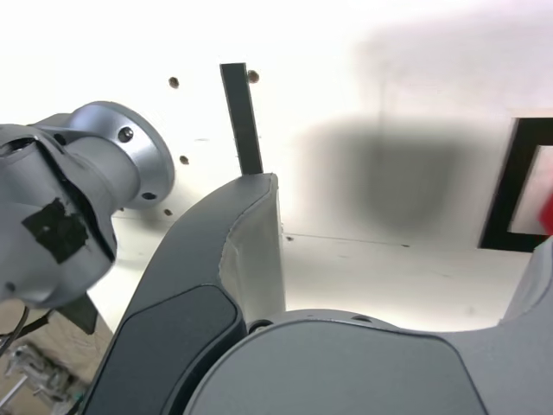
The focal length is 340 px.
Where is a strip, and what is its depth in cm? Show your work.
Location: (241, 118)
Endpoints: (231, 120), (254, 116)
Apparent size = sqrt((254 - 231)**2 + (120 - 116)**2) = 23 px
Real size ~ 1.9 cm
Distance = focal length * real size / apparent size = 340 * 1.9 / 23 = 28.1 cm
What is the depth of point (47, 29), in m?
0.260
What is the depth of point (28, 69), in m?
0.286
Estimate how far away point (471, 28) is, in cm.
18.6
